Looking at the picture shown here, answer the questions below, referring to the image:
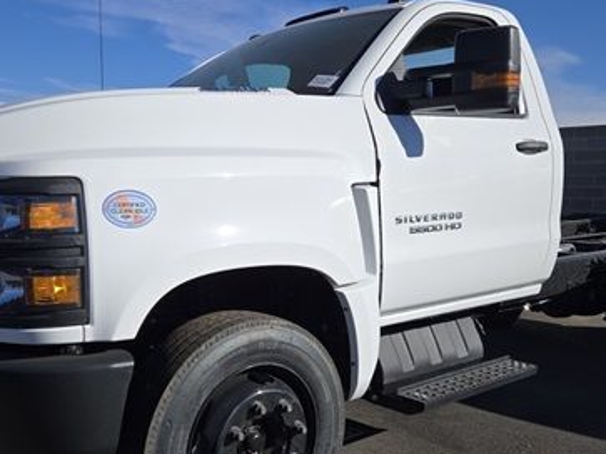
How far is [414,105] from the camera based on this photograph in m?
3.36

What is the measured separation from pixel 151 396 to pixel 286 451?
25.9 inches

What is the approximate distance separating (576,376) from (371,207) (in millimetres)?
3330

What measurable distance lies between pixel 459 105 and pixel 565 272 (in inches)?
86.9

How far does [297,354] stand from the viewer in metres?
2.83

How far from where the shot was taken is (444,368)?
374 cm

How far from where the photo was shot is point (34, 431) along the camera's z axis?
2.30 m

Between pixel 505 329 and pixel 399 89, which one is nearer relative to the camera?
pixel 399 89

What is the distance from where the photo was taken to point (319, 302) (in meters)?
3.21

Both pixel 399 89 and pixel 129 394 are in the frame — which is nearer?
pixel 129 394

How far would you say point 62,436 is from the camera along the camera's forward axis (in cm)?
232

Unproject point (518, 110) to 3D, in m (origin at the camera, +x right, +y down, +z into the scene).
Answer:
(1.18, -0.63, 4.12)

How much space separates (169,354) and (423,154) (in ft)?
5.08

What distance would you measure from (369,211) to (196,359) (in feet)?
3.42

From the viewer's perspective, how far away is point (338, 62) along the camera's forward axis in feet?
11.5

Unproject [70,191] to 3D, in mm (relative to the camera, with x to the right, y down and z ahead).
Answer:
(-736, -112, 2343)

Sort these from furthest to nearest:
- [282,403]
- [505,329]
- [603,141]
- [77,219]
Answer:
1. [603,141]
2. [505,329]
3. [282,403]
4. [77,219]

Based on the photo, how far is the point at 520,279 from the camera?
4162mm

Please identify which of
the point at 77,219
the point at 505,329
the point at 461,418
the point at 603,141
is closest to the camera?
the point at 77,219

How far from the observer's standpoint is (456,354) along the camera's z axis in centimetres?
383

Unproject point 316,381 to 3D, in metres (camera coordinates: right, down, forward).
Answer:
(0.05, 0.62, 2.90)

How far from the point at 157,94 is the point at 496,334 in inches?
203

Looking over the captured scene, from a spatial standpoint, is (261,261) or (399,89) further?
(399,89)
